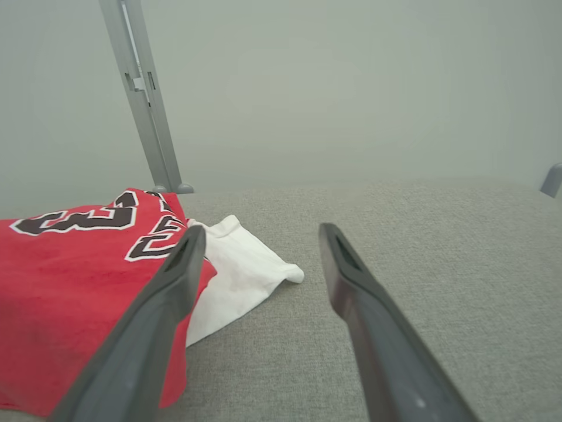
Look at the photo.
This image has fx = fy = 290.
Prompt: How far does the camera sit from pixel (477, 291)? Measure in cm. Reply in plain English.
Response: The camera is separated from pixel (477, 291) by 24.2 centimeters.

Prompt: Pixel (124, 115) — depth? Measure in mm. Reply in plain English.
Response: In camera coordinates, pixel (124, 115) has a depth of 615 millimeters.

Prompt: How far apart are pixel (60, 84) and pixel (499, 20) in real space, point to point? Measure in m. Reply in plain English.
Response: Taking depth into account, pixel (60, 84) and pixel (499, 20) are 0.904 meters apart.

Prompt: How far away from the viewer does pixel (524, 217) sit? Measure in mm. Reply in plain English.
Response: Pixel (524, 217) has a depth from the camera of 339 millimeters.

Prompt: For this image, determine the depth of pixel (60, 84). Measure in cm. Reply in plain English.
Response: The distance between the lens and pixel (60, 84) is 57.0 centimeters.

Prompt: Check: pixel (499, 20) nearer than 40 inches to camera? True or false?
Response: true

